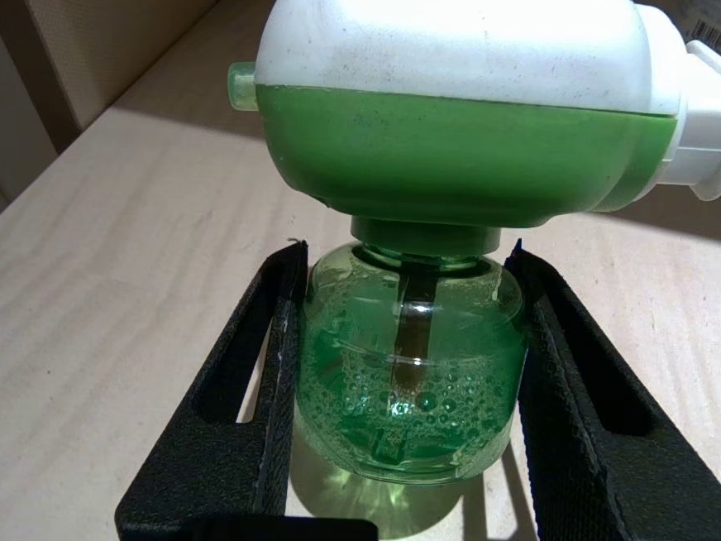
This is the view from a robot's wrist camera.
How far is the spot at pixel (133, 148) from me, looking through this camera?
0.209 meters
please estimate depth for the spot at pixel (55, 431)
0.135 meters
What is the Euclidean distance between the spot at pixel (643, 275) and the spot at pixel (551, 2)?
0.123 meters
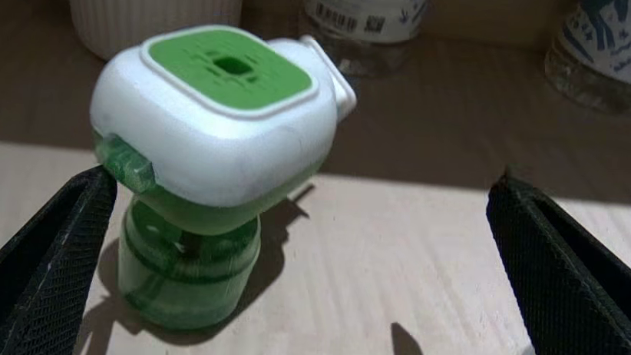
How far is the spot at pixel (359, 117) from me, looking through this camera?
0.263 meters
please estimate depth for the spot at pixel (235, 185)
0.107 meters
What is the Euclidean distance between the spot at pixel (235, 185) and the spot at pixel (537, 292)?
0.065 meters
